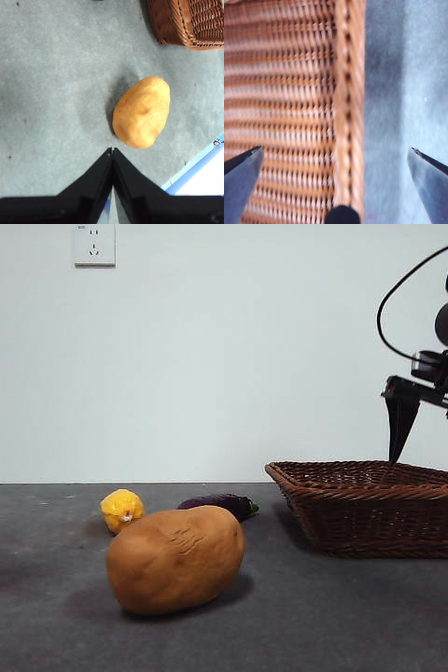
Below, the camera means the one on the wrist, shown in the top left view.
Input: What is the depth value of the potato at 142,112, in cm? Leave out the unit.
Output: 23.0
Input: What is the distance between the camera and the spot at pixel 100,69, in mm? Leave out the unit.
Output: 260
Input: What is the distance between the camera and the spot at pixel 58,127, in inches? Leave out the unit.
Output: 8.4
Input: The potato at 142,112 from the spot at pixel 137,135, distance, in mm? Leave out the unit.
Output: 26
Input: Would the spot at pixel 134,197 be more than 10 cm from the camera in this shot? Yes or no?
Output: no
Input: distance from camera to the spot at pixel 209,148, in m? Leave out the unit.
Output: 0.441
